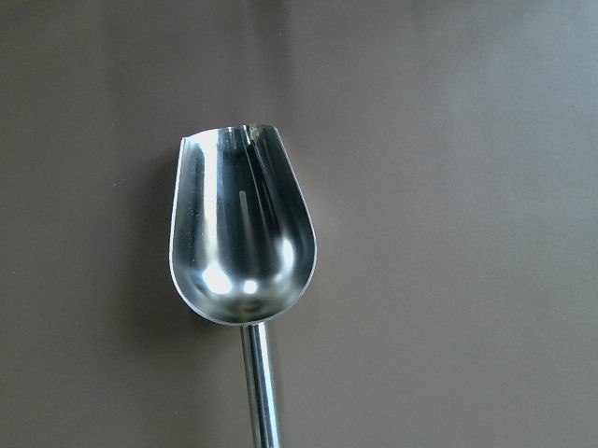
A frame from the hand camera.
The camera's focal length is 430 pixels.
[request] How much distance separates the camera from pixel <250, 154>?
[reply] about 311 mm
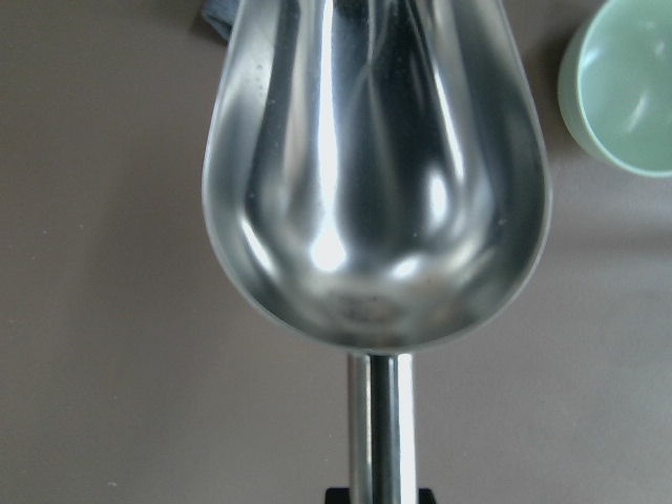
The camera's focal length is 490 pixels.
[request] How much distance separates the camera from pixel <120, 62>?
[reply] about 312 mm
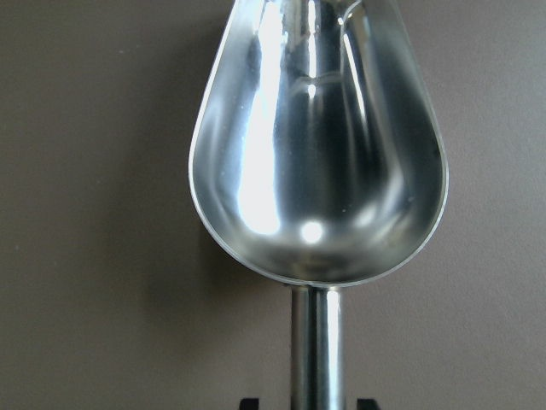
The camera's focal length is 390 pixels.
[request] How much distance separates the camera from pixel <439, 230>?
[reply] about 187 mm
